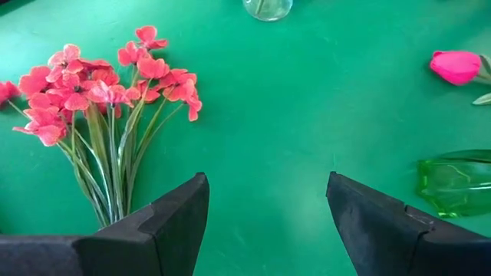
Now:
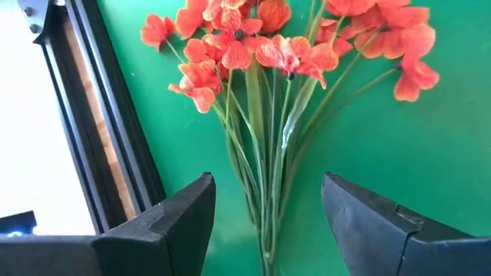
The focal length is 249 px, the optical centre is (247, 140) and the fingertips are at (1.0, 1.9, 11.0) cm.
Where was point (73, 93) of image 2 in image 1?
out of view
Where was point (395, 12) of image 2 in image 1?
[180, 76]
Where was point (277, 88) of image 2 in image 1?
[113, 124]
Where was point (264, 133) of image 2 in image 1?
[106, 155]
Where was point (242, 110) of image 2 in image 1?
[86, 142]
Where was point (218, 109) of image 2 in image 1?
[64, 148]
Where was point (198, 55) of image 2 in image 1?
[43, 105]
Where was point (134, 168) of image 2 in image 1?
out of view
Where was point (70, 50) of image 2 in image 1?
out of view
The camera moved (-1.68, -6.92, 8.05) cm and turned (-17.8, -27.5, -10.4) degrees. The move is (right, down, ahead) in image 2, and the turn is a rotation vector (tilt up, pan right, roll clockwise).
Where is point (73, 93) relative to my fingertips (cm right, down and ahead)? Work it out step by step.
Same point in image 1: out of view, so can't triangulate
Depth: about 24.6 cm
Right of the camera: about -17.4 cm
Down from the camera: about -4.7 cm
Offset = (right, down, depth) - fingertips = (-17.4, -4.7, 24.6) - (1.0, 1.9, 11.0) = (-18.4, -6.6, 13.6) cm
Between the fingers? no
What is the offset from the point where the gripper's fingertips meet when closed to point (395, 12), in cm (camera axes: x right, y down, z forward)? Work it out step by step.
Same point in image 1: (180, 76)
Lens distortion: small
Corrected for the turn = (180, 76) rotated by (17.8, 27.5, 10.4) degrees = (324, -19)
Parallax in x = 324 - 395 = -71 px
Pixels from centre = 324 - 247 = 77 px
Depth = (focal length * move right - pixels from centre * move ahead) / parallax = (249 * (-1.68) - 77 * 8.05) / (-71) = (-418.32 - 619.85) / (-71) = -1038.17 / (-71) = 14.6 cm
Right of the camera: about 8.8 cm
Down from the camera: about -7.6 cm
Offset = (right, down, depth) - fingertips = (8.8, -7.6, 14.6) - (1.0, 1.9, 11.0) = (7.8, -9.5, 3.6) cm
Between the fingers? no
